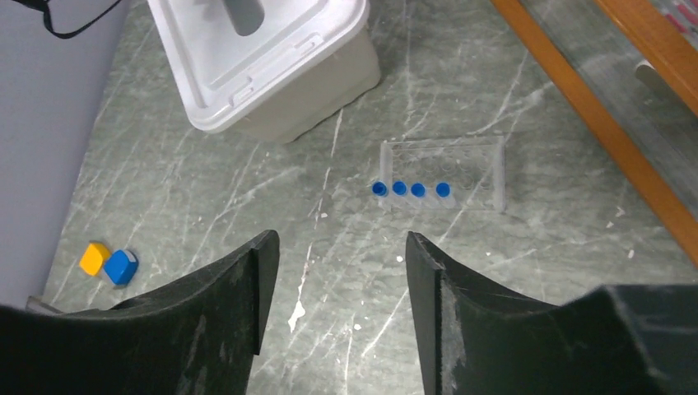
From this photo, how wide is the blue block at pixel (119, 267)? (Unit: cm)
approximately 5.1 centimeters
nearer the camera? the blue cap at pixel (379, 189) or the blue block at pixel (119, 267)
the blue cap
Determine whether the white lid or the small orange block at pixel (95, 255) is closer to the camera.
the white lid
